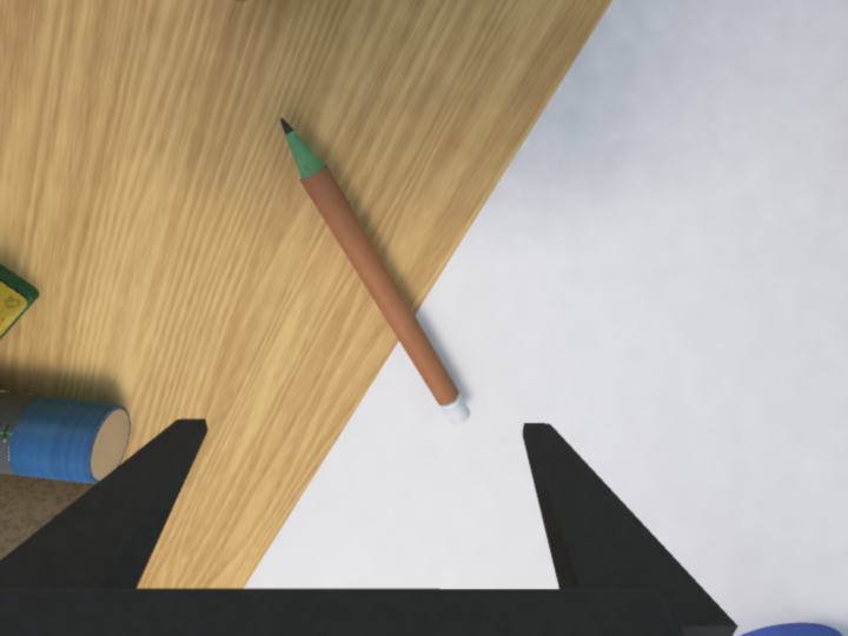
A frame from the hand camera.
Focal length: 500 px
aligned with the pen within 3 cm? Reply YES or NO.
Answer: YES
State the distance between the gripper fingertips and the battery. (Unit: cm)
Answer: 14.5 cm
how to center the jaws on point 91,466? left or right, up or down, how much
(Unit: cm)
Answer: left: 11.7 cm / down: 6.0 cm
